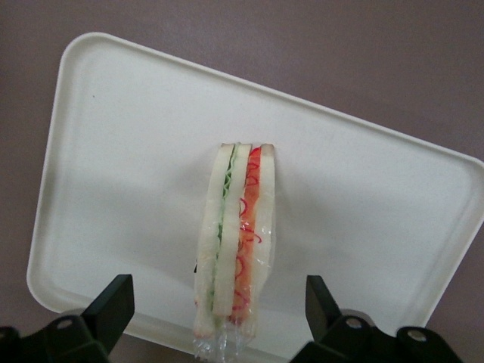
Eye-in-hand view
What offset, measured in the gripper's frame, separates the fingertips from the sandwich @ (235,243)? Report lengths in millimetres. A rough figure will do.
right 7, up 13 and forward 23
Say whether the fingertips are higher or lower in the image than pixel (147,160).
lower
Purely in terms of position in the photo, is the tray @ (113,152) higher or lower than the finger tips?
higher
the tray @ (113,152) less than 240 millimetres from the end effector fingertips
yes
